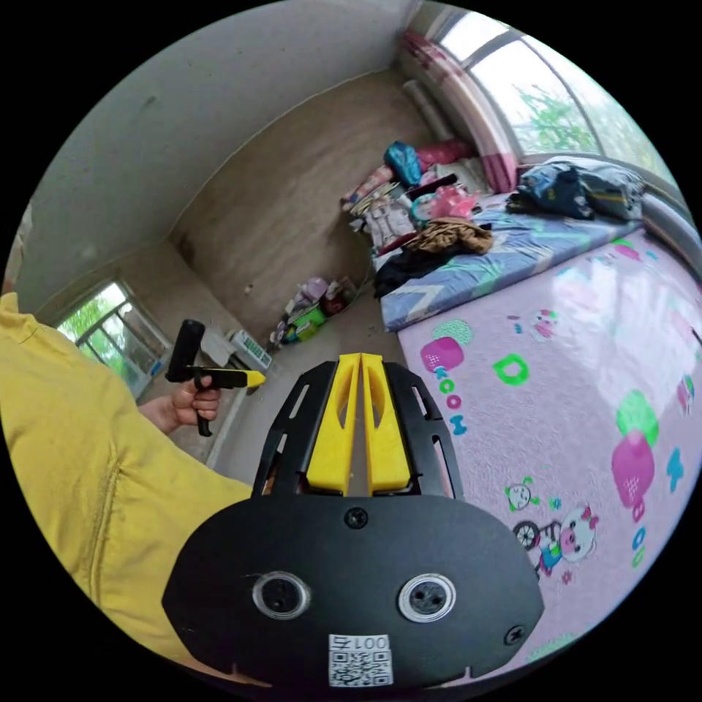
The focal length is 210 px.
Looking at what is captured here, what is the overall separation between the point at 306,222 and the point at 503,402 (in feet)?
7.606

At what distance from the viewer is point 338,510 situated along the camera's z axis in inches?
1.80

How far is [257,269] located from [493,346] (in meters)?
2.502

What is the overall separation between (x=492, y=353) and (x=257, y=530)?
567 mm

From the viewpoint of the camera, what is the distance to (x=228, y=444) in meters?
1.965

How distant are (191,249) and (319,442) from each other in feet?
9.919

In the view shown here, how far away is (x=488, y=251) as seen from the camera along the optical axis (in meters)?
0.683

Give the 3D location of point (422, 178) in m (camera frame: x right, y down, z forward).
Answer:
(0.628, -1.619, 1.373)

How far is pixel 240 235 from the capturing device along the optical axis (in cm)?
188.9

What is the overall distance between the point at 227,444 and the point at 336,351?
1648mm

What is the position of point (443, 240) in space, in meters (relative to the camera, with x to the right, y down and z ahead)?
(0.397, -0.514, 0.766)

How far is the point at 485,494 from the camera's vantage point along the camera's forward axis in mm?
269

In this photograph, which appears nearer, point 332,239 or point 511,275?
point 511,275

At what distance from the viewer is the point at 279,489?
55 mm

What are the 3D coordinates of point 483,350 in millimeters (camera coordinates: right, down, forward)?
(343, -21, 476)

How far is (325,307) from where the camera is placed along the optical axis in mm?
2351

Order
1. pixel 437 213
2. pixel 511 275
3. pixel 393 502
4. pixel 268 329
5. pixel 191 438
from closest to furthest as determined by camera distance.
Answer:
pixel 393 502, pixel 511 275, pixel 437 213, pixel 191 438, pixel 268 329

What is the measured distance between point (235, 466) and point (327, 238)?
2.539 metres

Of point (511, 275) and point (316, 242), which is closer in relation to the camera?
point (511, 275)

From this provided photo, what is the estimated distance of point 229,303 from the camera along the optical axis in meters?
2.419

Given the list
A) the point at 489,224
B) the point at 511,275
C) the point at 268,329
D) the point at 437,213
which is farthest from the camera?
the point at 268,329

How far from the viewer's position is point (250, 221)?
5.924 feet
